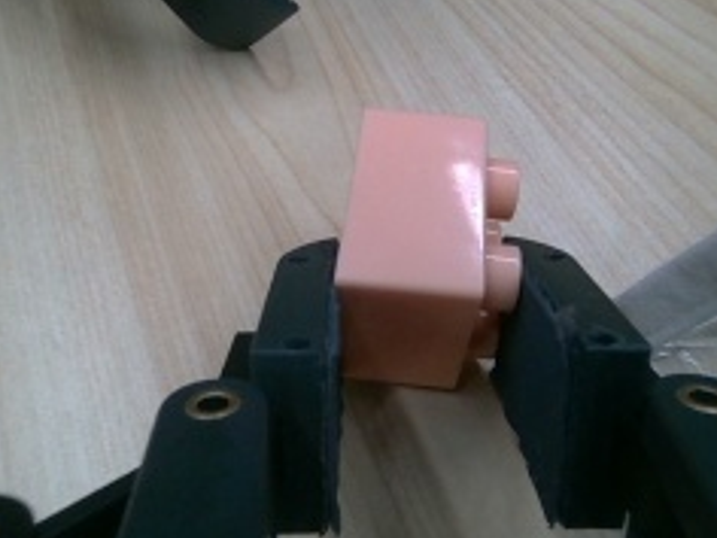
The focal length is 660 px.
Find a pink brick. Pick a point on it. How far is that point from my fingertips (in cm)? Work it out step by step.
Where the fingertips would meet: pixel (419, 285), depth: about 11.2 cm
Pink brick: pixel (420, 238), depth: about 8.4 cm
Ahead = object depth - fingertip depth = 8.4 - 11.2 = -2.8 cm
Right of the fingertips: about -0.2 cm
Down from the fingertips: about -0.8 cm
Distance = sqrt(ahead^2 + right^2 + down^2) = sqrt((-2.8)^2 + (-0.2)^2 + (-0.8)^2) = 2.9 cm
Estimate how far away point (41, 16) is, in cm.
16.0
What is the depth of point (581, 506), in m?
0.073
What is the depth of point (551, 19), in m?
0.165
